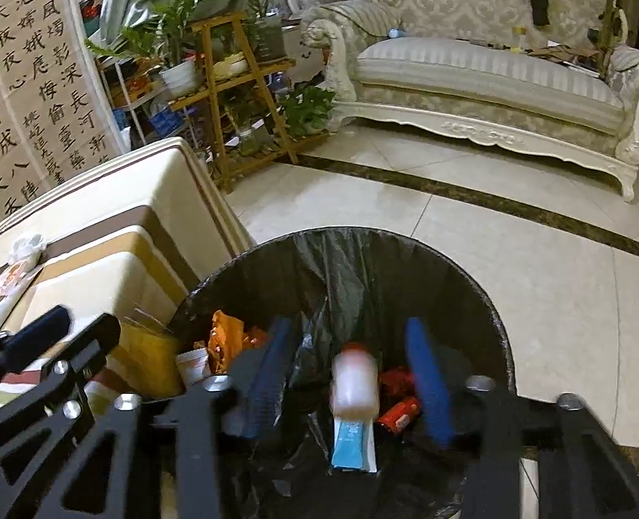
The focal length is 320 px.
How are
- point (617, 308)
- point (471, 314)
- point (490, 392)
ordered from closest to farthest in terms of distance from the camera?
point (490, 392)
point (471, 314)
point (617, 308)

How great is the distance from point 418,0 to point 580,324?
72.61 inches

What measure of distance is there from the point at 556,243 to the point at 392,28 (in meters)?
1.429

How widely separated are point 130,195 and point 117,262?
4.04 inches

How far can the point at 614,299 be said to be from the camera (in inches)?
26.13

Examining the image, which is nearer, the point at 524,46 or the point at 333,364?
the point at 333,364

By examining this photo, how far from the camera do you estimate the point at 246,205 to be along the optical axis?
50.33 inches

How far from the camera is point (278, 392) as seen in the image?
0.265ft

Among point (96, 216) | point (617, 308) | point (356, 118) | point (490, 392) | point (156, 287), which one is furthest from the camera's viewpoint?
point (356, 118)

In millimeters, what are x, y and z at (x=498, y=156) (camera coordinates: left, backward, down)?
(-831, -1243, -482)

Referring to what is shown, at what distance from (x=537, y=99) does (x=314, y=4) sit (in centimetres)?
234.7

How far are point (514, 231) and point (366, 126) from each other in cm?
99.8

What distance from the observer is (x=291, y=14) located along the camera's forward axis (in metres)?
2.224

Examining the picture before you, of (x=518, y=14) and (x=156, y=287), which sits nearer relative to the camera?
(x=156, y=287)

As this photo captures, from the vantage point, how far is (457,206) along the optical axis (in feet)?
3.522

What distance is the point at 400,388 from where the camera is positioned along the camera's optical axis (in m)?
0.269

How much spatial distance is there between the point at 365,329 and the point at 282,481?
0.152 meters

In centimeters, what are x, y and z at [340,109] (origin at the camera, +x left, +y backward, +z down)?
(-9.7, -147.2, -76.0)

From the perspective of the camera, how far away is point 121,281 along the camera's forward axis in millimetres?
195

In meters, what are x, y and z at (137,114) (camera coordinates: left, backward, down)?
(0.844, -1.148, -0.635)

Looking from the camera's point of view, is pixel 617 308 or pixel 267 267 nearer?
pixel 267 267

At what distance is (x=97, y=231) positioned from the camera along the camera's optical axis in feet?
0.806

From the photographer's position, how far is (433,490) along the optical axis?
0.153 meters
